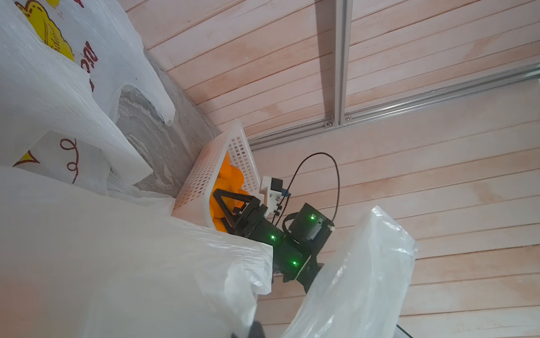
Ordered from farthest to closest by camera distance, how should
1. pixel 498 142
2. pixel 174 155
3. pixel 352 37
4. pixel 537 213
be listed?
pixel 498 142 → pixel 537 213 → pixel 352 37 → pixel 174 155

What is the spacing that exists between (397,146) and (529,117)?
1.119 ft

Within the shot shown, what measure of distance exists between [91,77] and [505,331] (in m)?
1.020

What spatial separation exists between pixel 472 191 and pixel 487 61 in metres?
0.338

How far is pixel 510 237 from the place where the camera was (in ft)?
2.323

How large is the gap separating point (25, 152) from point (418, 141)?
3.011ft

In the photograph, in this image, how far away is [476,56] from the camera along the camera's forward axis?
2.440 ft

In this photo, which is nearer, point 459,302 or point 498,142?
point 459,302

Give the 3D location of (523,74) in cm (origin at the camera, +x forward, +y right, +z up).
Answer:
(79.3, 71.3, 24.5)

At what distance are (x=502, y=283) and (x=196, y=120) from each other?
2.934 feet

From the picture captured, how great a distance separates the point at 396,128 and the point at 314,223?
1.850 ft

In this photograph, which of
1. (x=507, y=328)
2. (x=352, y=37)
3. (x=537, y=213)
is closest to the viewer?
(x=352, y=37)

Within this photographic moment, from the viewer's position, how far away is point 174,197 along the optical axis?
1.487ft

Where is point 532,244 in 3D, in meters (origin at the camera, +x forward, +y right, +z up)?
(0.694, 0.684, -0.189)

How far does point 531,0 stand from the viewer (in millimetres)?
619

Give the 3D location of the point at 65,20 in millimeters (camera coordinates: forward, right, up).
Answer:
(282, -234, 158)

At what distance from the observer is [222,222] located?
493 mm

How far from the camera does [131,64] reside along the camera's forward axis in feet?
1.305

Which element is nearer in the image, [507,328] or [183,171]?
[183,171]

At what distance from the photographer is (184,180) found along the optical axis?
512mm

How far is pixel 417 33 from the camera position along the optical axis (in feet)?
2.085

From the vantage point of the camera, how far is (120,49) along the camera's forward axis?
375mm

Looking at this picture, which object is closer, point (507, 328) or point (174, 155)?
point (174, 155)
